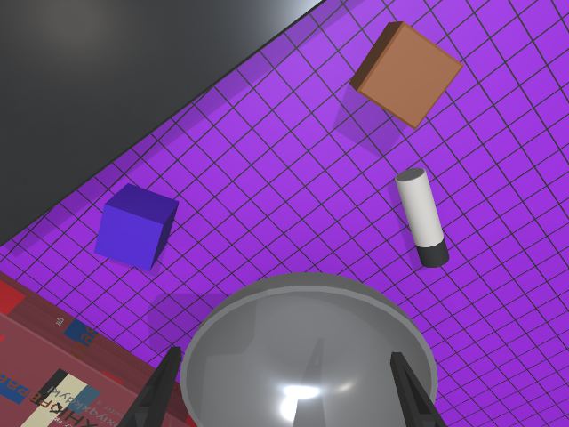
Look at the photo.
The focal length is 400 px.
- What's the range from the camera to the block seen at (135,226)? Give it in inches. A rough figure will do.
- Looks like 7 inches.
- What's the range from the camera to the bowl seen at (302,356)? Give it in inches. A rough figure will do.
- The camera is 9 inches from the bowl seen at (302,356).
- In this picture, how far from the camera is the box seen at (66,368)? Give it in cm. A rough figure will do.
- I'd estimate 22 centimetres.
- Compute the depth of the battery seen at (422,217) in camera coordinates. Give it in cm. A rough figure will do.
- It's 19 centimetres away.
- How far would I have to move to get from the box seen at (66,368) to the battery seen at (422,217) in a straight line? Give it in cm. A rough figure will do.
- 21 centimetres or so.
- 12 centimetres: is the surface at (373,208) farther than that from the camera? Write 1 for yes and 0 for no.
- 1
